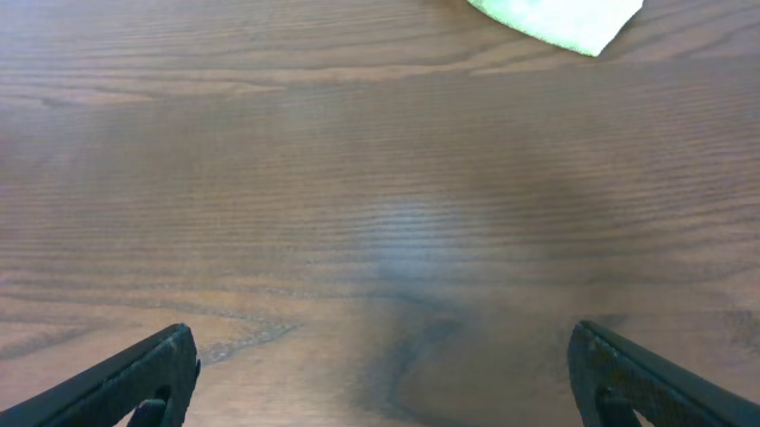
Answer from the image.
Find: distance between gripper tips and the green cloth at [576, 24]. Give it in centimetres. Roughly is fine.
Roughly 30 centimetres

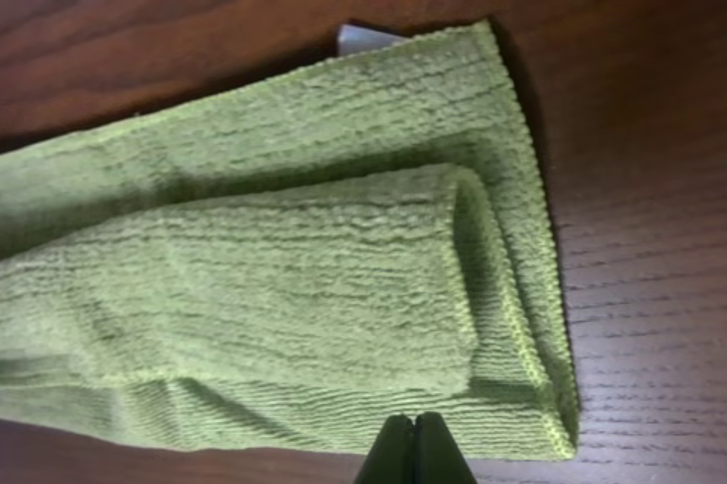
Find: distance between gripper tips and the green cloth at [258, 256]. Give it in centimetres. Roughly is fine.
Roughly 7 centimetres

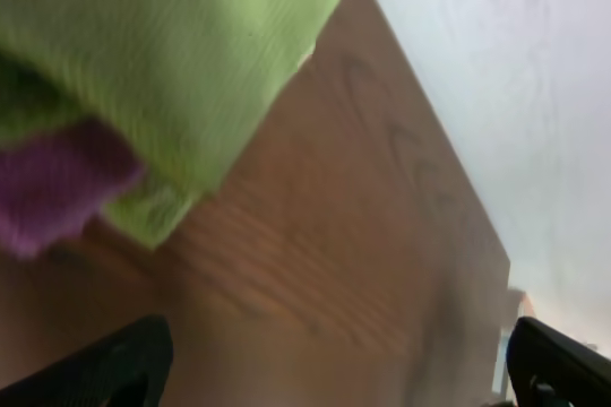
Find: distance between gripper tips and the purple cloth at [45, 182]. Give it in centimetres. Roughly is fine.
Roughly 9 centimetres

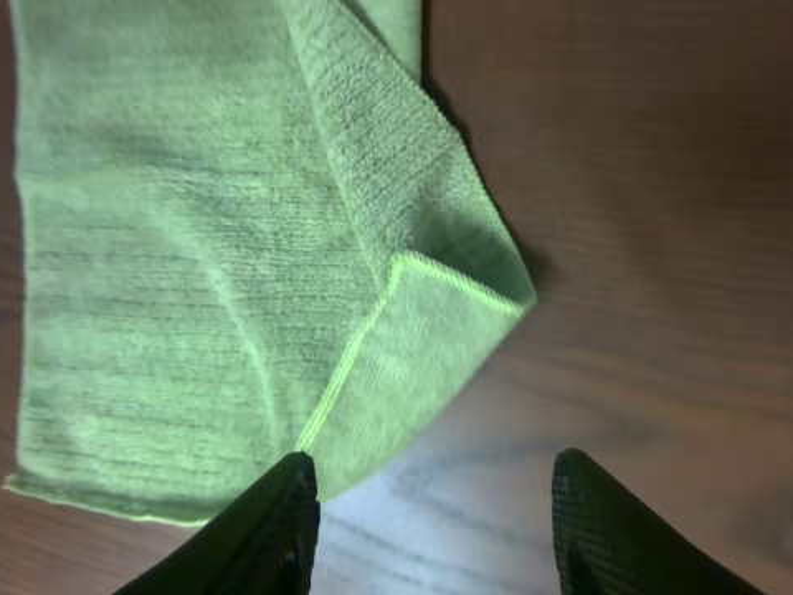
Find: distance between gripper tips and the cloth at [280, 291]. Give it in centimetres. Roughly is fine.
Roughly 17 centimetres

